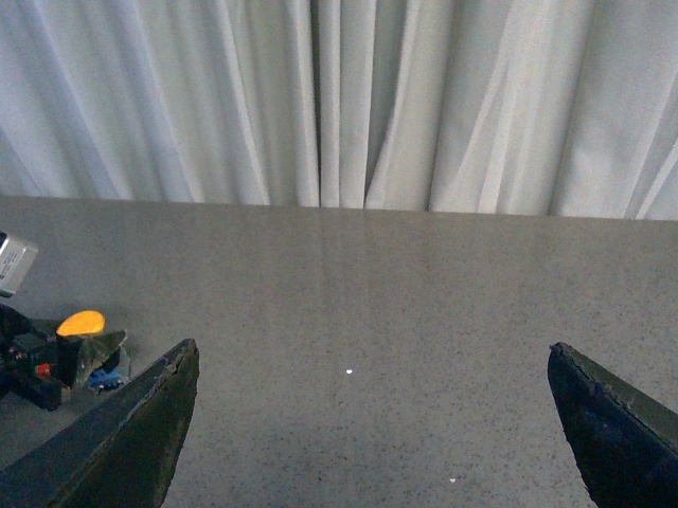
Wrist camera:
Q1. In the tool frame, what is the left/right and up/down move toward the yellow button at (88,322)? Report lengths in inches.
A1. Move 8.8 in to the left and 6.2 in down.

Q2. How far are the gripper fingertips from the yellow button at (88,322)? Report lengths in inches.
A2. Something like 13.5 in.

